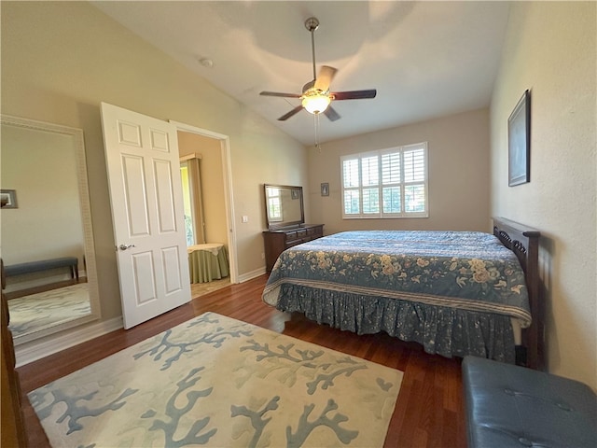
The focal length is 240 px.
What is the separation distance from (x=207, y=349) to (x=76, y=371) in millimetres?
955

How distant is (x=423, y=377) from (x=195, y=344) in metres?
1.85

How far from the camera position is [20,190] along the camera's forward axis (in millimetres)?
2100

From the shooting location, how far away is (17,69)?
1984mm

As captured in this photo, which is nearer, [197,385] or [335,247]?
[197,385]

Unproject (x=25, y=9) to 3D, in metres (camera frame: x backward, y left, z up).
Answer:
(-2.03, 2.28, 1.79)

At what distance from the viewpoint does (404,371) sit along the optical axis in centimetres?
172

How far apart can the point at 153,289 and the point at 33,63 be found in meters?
2.32

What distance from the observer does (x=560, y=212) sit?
4.21ft

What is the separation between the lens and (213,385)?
164cm

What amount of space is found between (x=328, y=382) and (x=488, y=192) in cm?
408

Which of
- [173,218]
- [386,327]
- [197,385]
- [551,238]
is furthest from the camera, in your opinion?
[173,218]

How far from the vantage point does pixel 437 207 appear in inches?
173

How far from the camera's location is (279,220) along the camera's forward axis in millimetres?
4781

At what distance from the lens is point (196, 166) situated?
4566mm

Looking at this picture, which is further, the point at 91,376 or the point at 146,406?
the point at 91,376

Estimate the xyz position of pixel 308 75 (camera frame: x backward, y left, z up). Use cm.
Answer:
(-314, -13, 193)

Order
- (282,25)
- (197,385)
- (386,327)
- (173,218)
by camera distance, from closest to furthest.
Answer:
(197,385) → (386,327) → (282,25) → (173,218)

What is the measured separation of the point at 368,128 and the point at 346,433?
4624 mm

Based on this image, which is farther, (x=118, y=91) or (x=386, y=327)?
(x=118, y=91)

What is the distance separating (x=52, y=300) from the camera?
233 centimetres

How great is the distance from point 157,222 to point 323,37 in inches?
108

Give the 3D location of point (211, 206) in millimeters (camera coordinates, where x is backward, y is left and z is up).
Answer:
(-4574, 1645, 326)
